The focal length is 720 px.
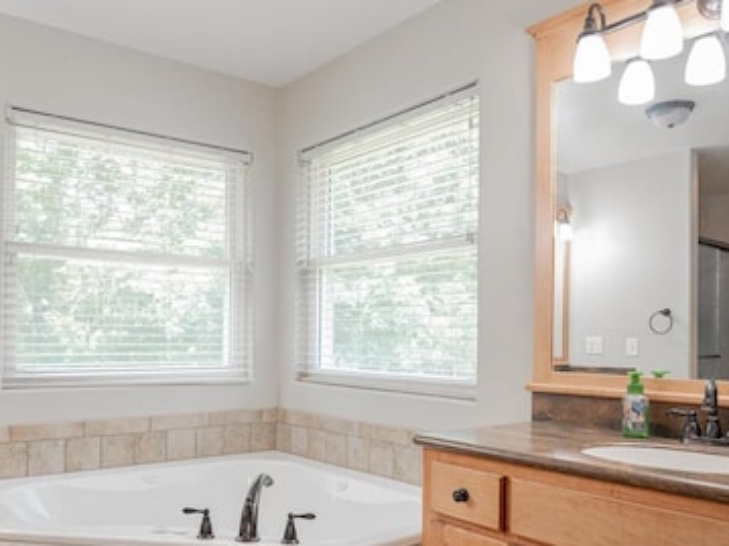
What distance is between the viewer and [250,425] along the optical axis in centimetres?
357

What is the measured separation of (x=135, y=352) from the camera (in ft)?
10.8

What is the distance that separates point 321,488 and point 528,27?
6.48 feet

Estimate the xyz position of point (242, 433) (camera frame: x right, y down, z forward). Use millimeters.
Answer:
(-617, 811, 3533)

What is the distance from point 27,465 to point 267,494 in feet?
3.35

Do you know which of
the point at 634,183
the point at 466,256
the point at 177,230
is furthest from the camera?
the point at 177,230

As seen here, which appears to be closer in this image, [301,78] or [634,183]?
[634,183]

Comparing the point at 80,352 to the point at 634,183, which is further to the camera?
the point at 80,352

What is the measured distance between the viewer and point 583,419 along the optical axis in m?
2.35

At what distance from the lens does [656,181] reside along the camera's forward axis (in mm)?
2315

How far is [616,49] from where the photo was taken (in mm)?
2402

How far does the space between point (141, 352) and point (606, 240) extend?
2.10 m

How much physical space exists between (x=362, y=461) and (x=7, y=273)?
1728mm

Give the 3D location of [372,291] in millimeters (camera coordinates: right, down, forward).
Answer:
(33, 89, 3304)

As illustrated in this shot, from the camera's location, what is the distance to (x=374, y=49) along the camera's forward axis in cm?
330

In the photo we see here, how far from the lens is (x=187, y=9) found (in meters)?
2.99

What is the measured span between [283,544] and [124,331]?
1555 mm

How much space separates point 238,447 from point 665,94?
2413 millimetres

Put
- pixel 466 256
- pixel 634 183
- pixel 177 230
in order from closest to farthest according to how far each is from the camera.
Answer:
pixel 634 183, pixel 466 256, pixel 177 230

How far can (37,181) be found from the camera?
307cm

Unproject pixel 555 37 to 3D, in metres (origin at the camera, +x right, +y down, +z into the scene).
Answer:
(0.64, -0.79, 2.56)

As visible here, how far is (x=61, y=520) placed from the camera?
265cm
